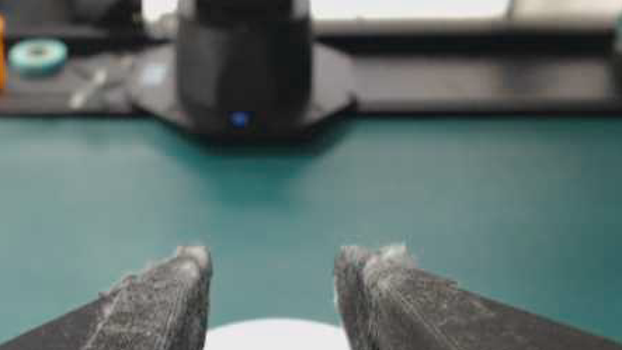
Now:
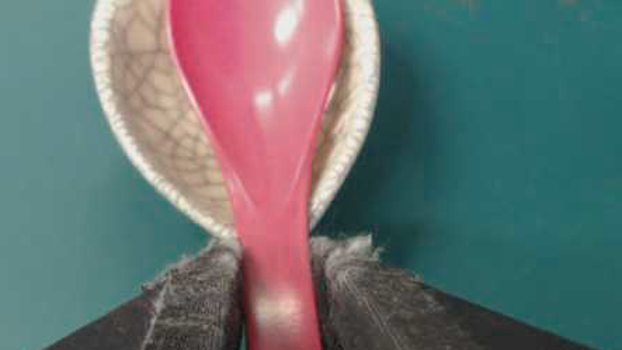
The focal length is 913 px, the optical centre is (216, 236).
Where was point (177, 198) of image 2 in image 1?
out of view
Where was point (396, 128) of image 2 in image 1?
out of view
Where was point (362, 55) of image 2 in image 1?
out of view
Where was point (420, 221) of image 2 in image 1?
out of view
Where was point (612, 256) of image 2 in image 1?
out of view
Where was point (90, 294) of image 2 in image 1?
out of view
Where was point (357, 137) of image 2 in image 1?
out of view
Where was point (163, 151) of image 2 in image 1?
out of view
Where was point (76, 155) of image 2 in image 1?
out of view
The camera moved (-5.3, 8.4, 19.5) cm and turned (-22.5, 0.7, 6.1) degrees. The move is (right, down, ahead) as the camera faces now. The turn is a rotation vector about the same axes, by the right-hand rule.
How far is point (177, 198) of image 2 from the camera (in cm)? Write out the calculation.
In image 1: out of view, so can't triangulate
Depth by eye ≈ 18.6 cm
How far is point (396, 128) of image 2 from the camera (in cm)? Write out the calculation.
In image 1: out of view, so can't triangulate
Depth by eye ≈ 21.9 cm
